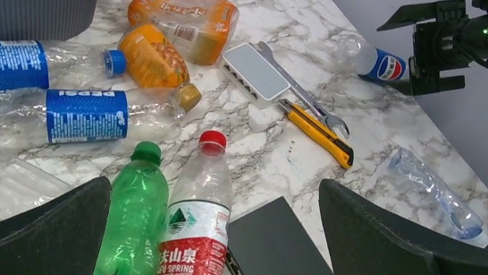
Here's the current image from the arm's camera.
Which side of the gripper, left or right, faces toward the blue cap at pixel (114, 59) in the camera image?
Left
If a portrait-mode effect kept the foreground crisp and blurred the background, which of the blue cap at pixel (114, 59) or the bottle at pixel (129, 258) would end up sharper?
The bottle
If the photo were a map with north at the top, would the bottle at pixel (129, 258) be north of the red cap at pixel (215, 137)?
No
Tap the red cap at pixel (215, 137) on its right side, camera view. Does the red cap at pixel (215, 137) end up closer or farther, relative to the bottle at pixel (129, 258)?
Closer
With scissors working down from the picture's top, which of the bottle at pixel (129, 258) or the blue cap at pixel (114, 59) do they reach first?
The blue cap
If a box is put right beside the red cap at pixel (215, 137) on its right-hand side in the picture, is it horizontally closer to the bottle at pixel (129, 258) than the red cap at pixel (215, 137) is?
No
